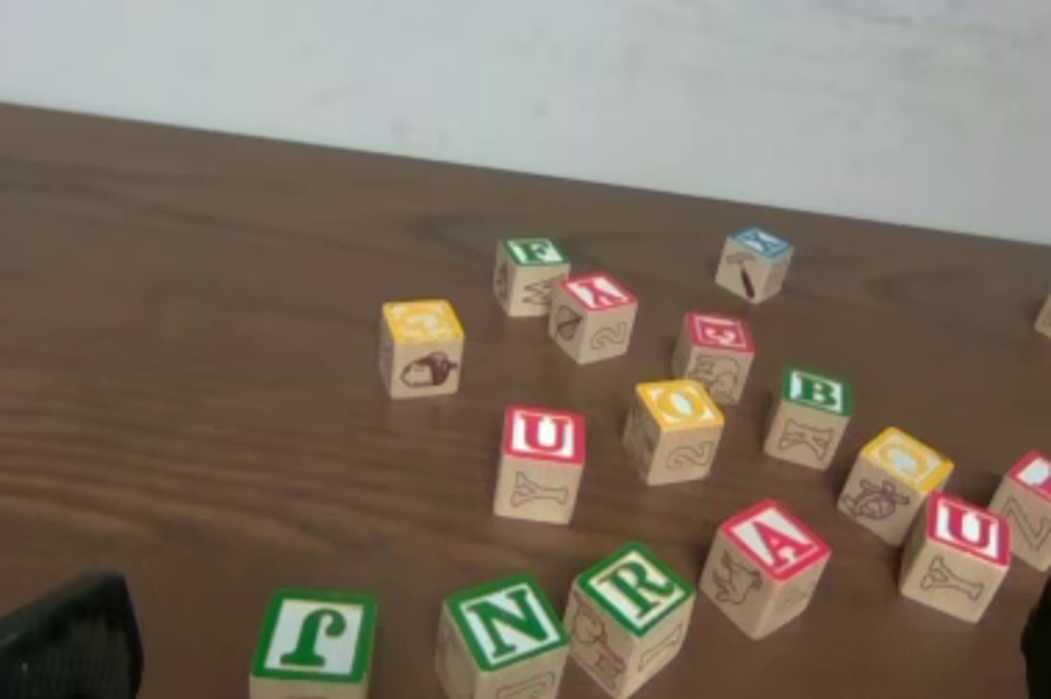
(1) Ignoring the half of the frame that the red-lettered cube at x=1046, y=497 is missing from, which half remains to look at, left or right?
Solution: right
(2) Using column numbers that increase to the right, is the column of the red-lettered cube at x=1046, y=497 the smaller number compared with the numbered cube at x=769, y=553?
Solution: no
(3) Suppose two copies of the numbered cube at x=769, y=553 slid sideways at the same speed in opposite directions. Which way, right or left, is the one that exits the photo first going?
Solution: right
